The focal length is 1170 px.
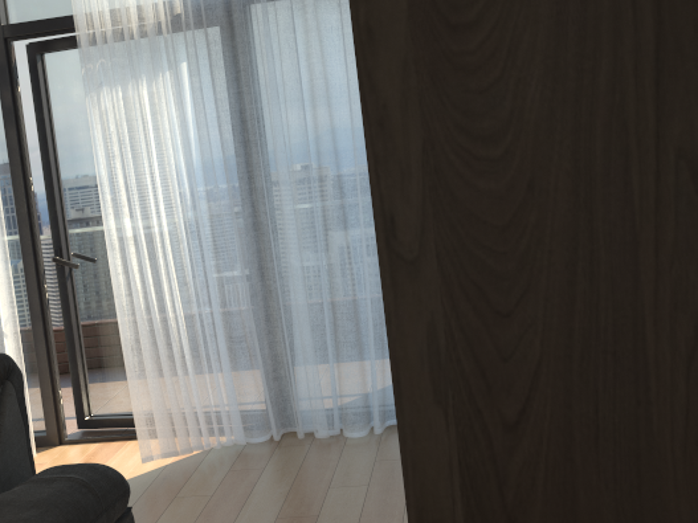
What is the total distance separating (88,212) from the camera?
18.9 feet

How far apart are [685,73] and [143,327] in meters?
4.47

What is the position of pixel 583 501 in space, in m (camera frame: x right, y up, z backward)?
(0.16, -0.16, -0.80)

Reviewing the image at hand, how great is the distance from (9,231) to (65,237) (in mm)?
290

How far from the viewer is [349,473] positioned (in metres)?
4.76

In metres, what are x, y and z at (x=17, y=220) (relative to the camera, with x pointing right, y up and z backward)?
(-1.60, 0.20, -5.56)

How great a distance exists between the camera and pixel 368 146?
79cm

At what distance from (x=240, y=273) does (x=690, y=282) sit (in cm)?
461

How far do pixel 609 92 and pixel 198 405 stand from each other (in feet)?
14.8

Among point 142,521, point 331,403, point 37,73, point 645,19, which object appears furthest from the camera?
point 37,73

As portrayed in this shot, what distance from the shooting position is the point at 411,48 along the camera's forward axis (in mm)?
775

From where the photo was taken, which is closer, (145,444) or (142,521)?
(142,521)

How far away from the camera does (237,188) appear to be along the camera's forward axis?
17.0ft

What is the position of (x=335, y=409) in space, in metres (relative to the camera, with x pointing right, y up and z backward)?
(-0.06, -0.67, -5.31)

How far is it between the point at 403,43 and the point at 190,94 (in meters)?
4.62

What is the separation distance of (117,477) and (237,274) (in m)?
1.64

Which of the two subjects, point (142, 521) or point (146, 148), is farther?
point (146, 148)

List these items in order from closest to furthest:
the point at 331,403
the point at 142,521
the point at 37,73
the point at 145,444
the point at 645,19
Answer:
the point at 645,19 → the point at 142,521 → the point at 145,444 → the point at 331,403 → the point at 37,73

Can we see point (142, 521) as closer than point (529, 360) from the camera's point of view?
No

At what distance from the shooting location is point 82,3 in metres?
5.14

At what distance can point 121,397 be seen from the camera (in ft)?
19.2

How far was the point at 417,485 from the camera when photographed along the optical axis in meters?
0.81

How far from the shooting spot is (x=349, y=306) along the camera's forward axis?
5.18 metres
